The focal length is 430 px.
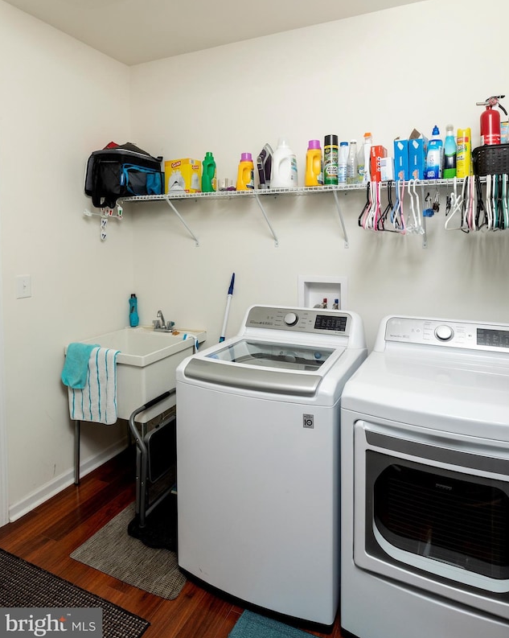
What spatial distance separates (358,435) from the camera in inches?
55.0

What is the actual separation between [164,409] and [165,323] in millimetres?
655

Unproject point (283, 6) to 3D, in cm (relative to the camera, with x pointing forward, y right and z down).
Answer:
(203, 14, -149)

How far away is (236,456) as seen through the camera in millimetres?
1567

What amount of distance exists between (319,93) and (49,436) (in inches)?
92.4

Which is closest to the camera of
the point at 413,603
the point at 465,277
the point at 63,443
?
the point at 413,603

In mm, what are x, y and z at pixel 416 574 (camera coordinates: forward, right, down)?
(1350, 513, 809)

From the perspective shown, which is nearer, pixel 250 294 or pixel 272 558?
pixel 272 558

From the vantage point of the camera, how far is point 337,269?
2.28 m

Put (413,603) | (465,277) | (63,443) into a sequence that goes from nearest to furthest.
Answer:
(413,603) < (465,277) < (63,443)

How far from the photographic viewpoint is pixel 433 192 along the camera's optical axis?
2024 millimetres

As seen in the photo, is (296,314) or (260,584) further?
(296,314)

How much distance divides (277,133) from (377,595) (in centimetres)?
217

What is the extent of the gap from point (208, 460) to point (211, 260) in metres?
1.33

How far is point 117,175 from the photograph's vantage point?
2.35 m

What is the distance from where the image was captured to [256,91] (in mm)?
2370

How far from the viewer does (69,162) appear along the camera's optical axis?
2.37 meters

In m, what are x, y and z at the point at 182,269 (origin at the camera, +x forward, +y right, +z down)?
(2.70, -0.46, -0.32)

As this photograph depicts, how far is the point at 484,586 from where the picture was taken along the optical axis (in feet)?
4.19

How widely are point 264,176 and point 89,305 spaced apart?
1285 mm

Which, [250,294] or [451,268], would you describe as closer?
[451,268]

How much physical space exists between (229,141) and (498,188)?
4.75 feet

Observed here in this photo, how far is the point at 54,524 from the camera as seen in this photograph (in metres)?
2.14
